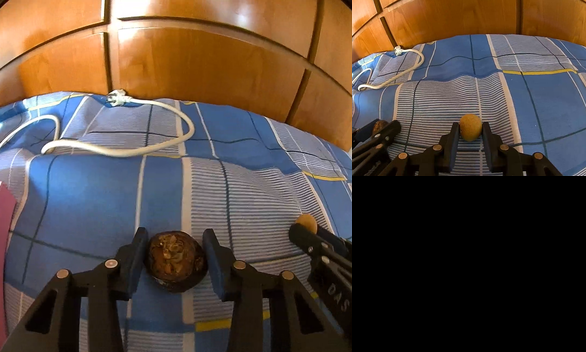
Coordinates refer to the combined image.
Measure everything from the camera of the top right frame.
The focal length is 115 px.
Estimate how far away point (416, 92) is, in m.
0.163
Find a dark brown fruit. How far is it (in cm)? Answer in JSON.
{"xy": [379, 125], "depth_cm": 11.9}
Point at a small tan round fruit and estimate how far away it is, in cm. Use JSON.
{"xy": [470, 129], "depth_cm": 10.8}
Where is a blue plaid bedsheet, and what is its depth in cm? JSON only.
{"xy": [556, 99], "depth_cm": 12.6}
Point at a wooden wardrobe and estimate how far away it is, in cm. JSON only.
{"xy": [473, 13], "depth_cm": 23.7}
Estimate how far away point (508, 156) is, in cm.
6.6
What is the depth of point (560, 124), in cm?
10.5
